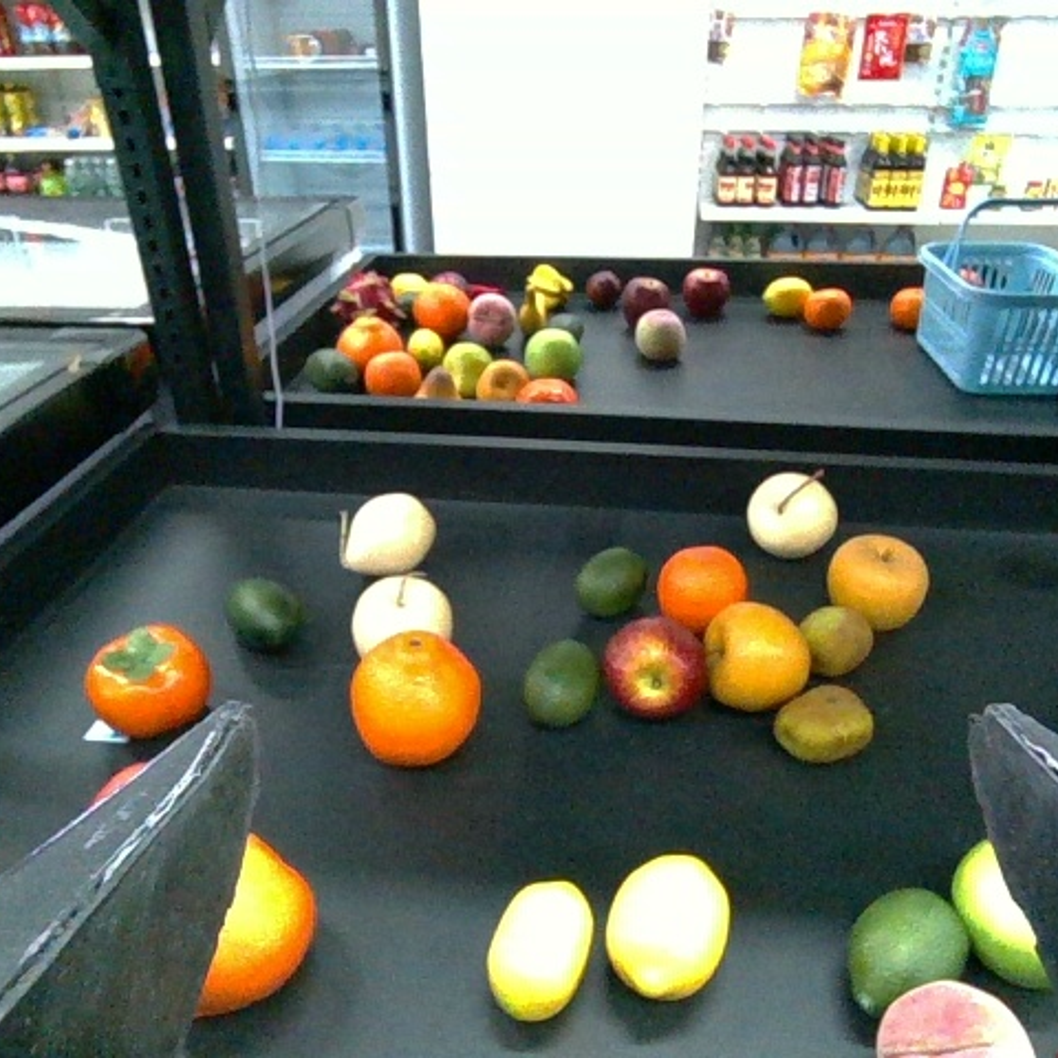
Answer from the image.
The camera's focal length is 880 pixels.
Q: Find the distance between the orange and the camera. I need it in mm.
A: 628
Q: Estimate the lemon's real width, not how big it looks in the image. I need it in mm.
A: 73
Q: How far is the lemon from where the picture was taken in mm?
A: 498
